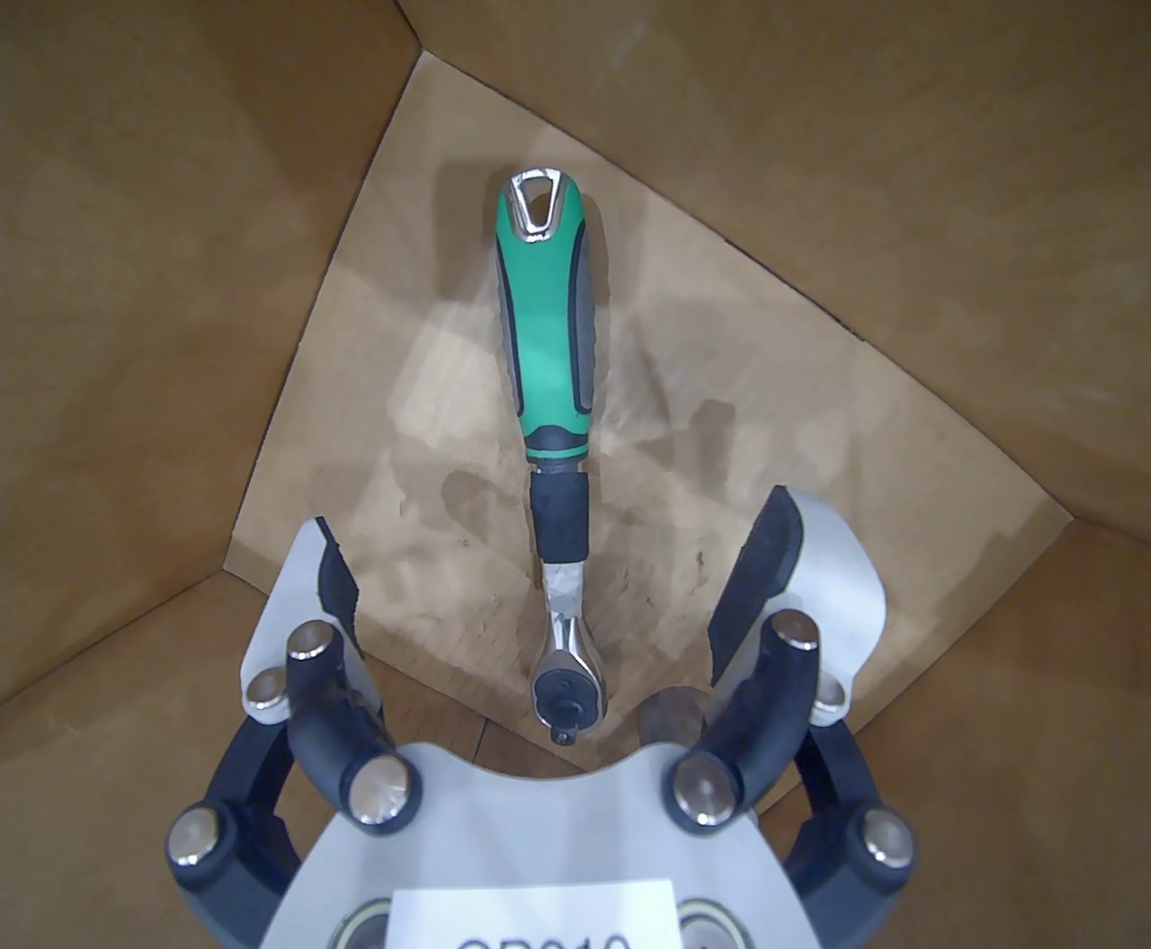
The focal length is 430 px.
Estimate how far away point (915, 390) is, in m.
0.156
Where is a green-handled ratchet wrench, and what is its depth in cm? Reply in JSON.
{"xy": [541, 235], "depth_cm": 12.9}
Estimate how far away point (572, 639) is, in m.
0.172
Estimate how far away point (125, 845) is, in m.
0.112
